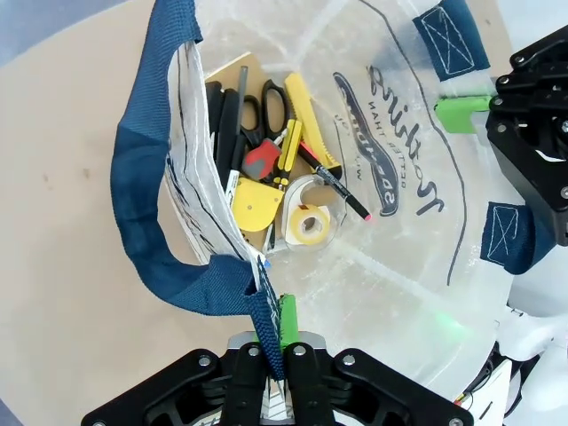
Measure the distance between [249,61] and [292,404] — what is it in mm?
364

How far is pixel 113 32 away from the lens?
1.009 ft

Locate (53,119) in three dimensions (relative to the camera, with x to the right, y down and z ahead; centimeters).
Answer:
(-27.7, -11.8, 30.5)

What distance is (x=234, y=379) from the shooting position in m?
0.085

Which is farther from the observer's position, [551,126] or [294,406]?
[551,126]

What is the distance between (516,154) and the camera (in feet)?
0.343

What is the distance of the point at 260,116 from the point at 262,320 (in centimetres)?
30.3

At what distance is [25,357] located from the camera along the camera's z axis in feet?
1.077

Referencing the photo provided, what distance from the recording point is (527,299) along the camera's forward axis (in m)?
1.255

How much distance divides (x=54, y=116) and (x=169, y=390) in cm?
37.2

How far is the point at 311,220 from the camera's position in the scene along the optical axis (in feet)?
1.337

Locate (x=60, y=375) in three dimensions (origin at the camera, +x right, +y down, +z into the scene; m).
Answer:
(-0.327, 0.232, 0.350)

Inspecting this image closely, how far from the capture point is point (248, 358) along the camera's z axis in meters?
0.096

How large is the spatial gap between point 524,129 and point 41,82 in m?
0.461

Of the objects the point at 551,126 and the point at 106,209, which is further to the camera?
the point at 106,209

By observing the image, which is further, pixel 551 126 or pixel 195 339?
pixel 195 339

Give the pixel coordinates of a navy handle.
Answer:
(151, 222)

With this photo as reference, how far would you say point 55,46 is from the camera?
286 mm
